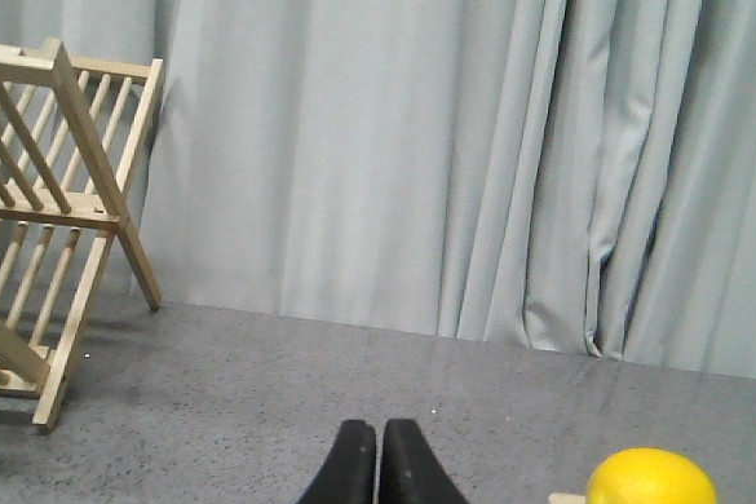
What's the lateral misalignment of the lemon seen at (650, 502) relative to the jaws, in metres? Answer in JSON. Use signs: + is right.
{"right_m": 0.163}
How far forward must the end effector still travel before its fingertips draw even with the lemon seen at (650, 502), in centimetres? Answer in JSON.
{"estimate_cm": 21.1}
